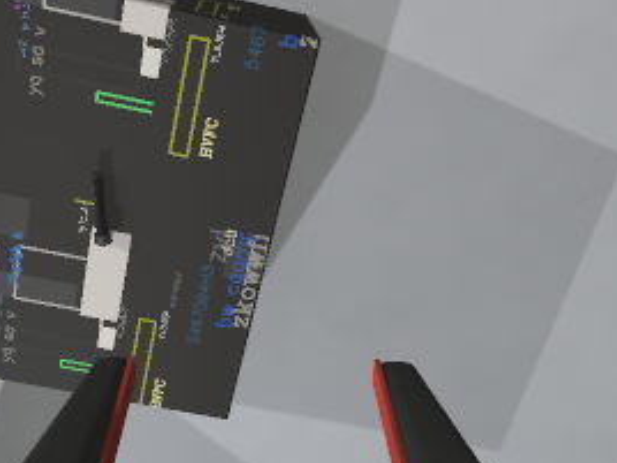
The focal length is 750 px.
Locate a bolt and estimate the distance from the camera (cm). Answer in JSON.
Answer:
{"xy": [100, 213], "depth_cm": 25.2}

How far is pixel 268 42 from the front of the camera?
0.240m

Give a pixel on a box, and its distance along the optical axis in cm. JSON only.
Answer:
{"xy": [35, 146], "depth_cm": 24.6}

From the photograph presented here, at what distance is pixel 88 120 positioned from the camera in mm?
244

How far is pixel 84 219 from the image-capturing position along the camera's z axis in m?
0.258

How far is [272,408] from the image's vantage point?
382 mm

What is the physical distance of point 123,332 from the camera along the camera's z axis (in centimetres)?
27.6

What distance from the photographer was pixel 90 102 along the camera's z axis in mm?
242

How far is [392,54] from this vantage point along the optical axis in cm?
31.7
